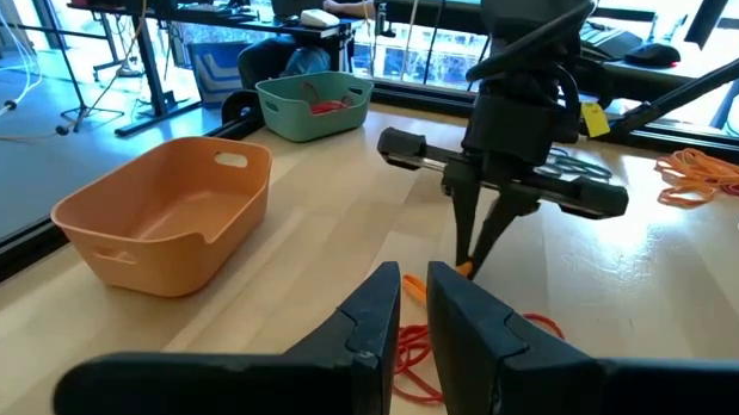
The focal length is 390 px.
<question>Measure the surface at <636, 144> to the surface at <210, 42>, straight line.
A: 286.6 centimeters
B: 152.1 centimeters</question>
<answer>A</answer>
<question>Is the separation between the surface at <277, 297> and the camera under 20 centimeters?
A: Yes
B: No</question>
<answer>B</answer>
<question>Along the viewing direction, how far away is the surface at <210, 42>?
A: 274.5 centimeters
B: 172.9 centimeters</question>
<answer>A</answer>
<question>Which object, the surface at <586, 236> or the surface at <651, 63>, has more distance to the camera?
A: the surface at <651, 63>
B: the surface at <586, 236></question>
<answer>A</answer>
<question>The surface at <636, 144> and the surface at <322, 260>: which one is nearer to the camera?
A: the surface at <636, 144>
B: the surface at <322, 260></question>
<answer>B</answer>
